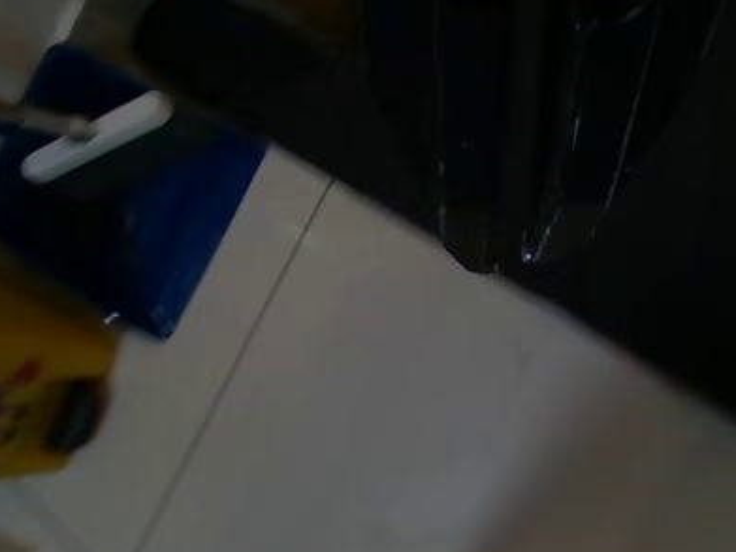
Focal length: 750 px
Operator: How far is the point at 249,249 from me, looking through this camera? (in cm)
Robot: About 85.5 cm.
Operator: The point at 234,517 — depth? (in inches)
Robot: About 32.5 in.
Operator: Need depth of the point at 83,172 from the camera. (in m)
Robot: About 0.892 m.
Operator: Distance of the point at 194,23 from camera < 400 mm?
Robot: No.
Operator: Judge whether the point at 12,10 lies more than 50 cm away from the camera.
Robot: Yes.
